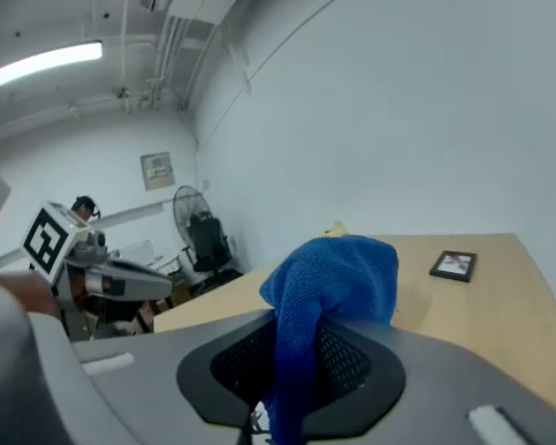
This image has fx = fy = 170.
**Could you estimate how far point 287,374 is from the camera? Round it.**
3 inches

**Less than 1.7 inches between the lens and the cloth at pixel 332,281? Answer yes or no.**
no

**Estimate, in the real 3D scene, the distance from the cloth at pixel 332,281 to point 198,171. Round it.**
122 inches

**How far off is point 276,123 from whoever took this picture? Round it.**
46 inches

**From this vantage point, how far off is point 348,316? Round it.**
3 inches

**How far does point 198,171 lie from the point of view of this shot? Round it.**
108 inches

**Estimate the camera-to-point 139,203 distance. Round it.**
87 inches

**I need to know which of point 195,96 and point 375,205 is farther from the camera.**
point 195,96

